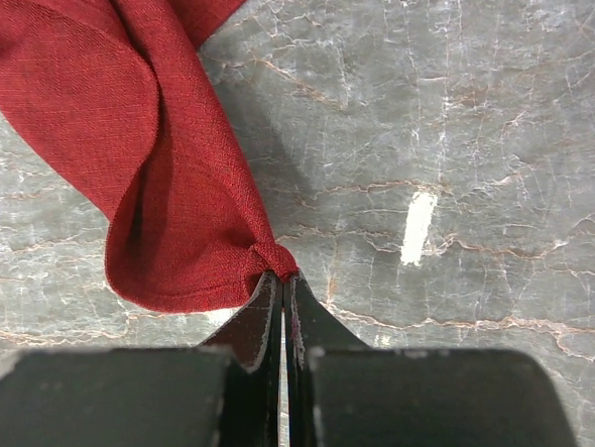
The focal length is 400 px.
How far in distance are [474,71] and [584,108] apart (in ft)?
0.16

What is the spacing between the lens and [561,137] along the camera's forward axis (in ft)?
0.57

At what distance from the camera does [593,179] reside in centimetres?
17.4

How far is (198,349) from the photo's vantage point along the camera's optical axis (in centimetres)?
3.5

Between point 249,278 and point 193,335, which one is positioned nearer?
point 249,278

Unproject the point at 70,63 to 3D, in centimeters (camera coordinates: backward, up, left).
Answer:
(-19.9, 8.3, 11.7)

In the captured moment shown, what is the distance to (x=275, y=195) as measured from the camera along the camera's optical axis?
0.668ft

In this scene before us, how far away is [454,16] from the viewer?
6.82 inches

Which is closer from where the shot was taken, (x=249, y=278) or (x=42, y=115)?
(x=249, y=278)

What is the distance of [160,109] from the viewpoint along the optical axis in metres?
0.20

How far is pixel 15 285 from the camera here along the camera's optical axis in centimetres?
24.8

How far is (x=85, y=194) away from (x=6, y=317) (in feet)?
0.38

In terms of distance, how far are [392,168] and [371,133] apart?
0.02m

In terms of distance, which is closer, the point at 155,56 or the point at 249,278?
the point at 249,278

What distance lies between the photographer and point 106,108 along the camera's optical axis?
0.654 feet

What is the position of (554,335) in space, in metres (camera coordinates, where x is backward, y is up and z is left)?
(-0.189, -0.053, -0.122)

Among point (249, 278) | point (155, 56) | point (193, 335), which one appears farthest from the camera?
point (193, 335)

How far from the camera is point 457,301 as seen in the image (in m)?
0.20

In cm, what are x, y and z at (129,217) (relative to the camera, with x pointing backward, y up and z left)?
(-20.4, 0.3, 8.8)

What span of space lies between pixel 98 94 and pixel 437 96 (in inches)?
6.60

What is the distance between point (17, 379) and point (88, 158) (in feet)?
0.66

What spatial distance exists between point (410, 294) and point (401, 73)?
0.349 ft

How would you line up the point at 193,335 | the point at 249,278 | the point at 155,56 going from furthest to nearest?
the point at 193,335 → the point at 155,56 → the point at 249,278
